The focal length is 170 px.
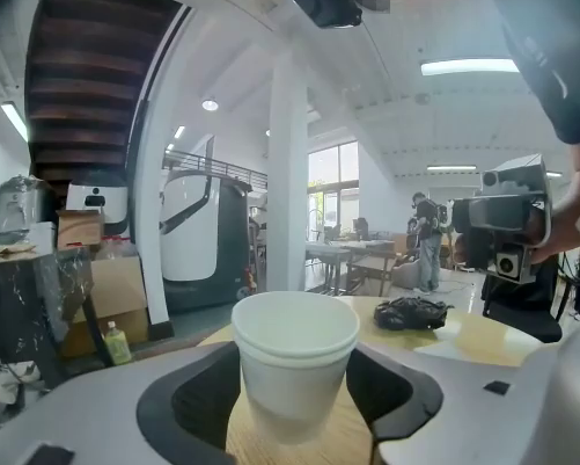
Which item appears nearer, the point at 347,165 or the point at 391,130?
the point at 391,130

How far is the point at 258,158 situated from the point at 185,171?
7106mm

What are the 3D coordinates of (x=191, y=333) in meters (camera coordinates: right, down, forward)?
(-0.581, 0.572, 0.845)

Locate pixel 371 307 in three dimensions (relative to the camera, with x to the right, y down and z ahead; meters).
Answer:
(0.182, 0.166, 0.347)

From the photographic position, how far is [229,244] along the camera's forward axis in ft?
4.386

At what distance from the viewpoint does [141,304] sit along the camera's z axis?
0.652 meters

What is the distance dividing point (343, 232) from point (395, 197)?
2137 millimetres

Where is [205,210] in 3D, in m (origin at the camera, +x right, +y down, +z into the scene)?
(-0.612, -0.168, 1.214)

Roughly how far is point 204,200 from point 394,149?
4137 millimetres

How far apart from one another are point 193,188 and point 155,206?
42.8 centimetres

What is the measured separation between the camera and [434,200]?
4.587 metres

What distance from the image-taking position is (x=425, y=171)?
439.9cm

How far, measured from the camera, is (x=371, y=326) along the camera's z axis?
0.888 ft

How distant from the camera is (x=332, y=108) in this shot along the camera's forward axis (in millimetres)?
2208

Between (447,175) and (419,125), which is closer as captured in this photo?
(419,125)

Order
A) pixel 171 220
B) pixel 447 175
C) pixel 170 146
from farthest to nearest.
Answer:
pixel 170 146, pixel 447 175, pixel 171 220

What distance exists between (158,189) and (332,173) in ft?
21.184

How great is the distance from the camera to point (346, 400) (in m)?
0.123

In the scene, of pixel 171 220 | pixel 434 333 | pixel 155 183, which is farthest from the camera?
pixel 171 220

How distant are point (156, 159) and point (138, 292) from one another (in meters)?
0.673

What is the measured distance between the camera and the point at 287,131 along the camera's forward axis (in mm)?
1247

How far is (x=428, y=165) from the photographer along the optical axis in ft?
11.369
